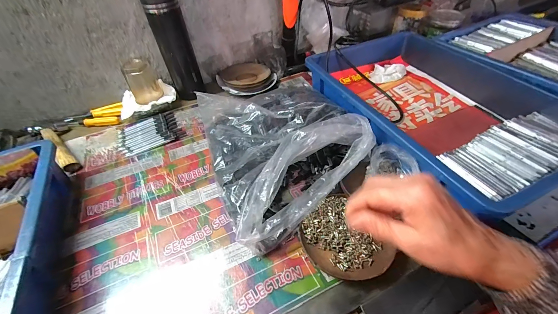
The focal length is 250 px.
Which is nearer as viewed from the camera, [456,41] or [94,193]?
[94,193]

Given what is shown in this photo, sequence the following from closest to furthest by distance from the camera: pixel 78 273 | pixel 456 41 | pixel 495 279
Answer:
pixel 495 279
pixel 78 273
pixel 456 41

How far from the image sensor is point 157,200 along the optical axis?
1.281 ft

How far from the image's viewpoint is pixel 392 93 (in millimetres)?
551

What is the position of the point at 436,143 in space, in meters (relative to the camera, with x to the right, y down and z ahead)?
(0.268, -0.023, 0.428)

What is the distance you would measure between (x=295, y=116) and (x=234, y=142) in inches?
4.68

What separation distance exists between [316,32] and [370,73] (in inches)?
7.08

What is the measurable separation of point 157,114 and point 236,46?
0.25 metres

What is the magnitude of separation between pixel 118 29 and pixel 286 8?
34.6 cm

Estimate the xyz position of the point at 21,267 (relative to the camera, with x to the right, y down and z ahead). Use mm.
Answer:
(-255, 110, 250)

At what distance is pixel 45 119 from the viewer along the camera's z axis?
525mm

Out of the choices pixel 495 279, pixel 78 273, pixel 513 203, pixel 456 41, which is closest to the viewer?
pixel 495 279

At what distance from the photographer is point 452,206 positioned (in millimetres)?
197

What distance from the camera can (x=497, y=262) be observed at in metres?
0.19

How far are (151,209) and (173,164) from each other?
9.1 cm

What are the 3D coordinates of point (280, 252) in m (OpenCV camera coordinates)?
(0.002, 0.123, 0.324)

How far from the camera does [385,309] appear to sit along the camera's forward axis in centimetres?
26.5

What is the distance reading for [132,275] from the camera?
31.1 centimetres

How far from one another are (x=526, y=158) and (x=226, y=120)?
46.1 cm

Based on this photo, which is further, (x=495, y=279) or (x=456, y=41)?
(x=456, y=41)

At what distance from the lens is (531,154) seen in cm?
34.7

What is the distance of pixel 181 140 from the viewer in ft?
1.60

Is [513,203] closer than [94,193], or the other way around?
[513,203]
